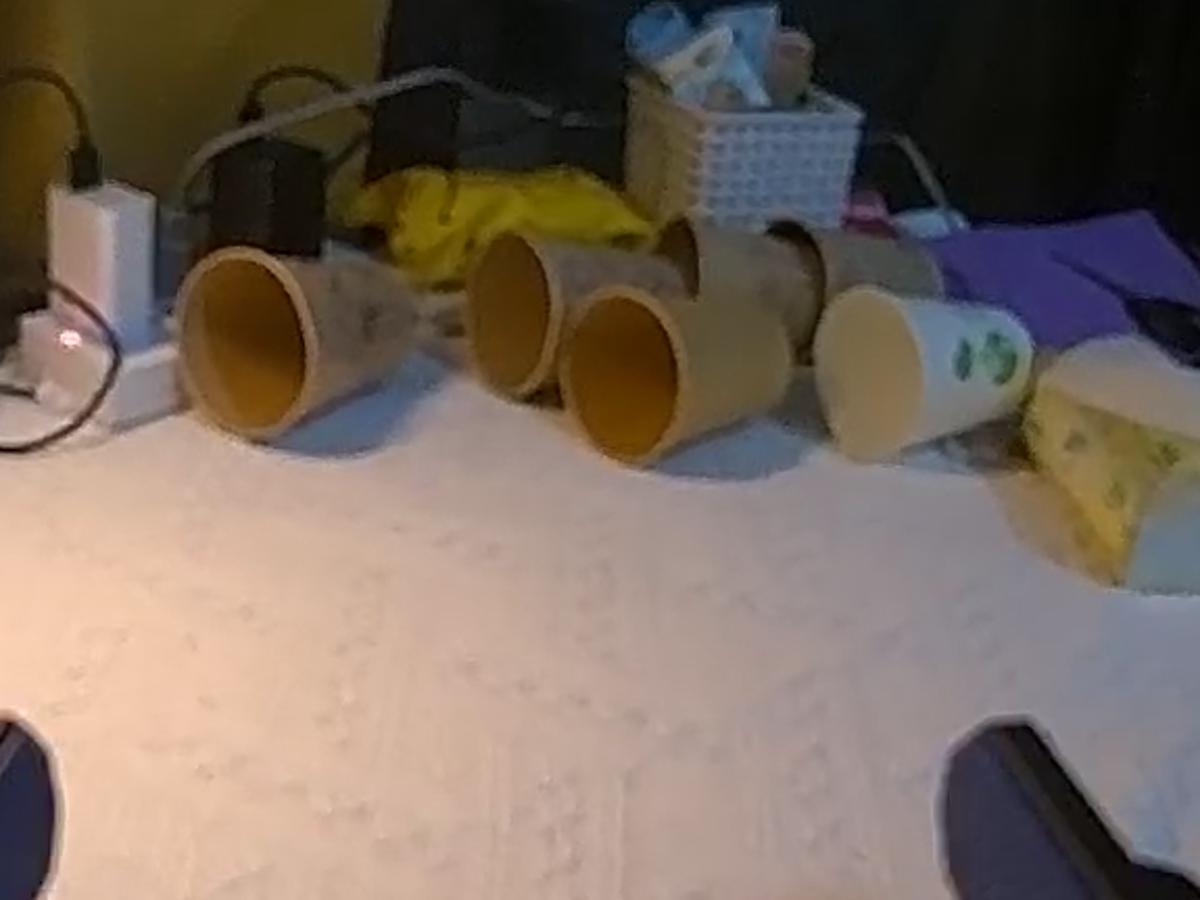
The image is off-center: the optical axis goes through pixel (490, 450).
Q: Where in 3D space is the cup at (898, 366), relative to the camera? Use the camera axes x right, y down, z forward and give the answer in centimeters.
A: [16.7, -1.5, 50.6]
